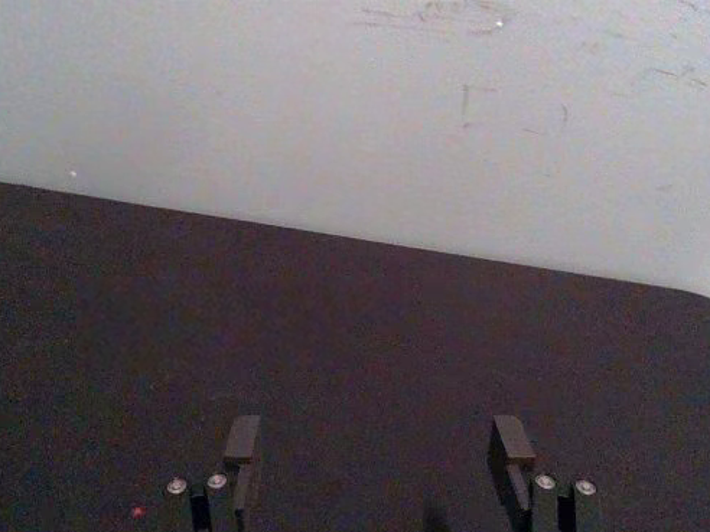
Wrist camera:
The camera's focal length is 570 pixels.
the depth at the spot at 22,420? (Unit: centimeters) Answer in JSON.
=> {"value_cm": 23.6}
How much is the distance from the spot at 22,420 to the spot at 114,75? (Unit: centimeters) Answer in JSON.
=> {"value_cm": 21.4}
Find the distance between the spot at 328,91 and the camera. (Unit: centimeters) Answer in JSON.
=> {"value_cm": 34.4}
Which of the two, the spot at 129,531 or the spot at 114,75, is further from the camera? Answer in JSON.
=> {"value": "spot at 114,75"}
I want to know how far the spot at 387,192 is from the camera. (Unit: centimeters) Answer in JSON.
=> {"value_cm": 37.9}
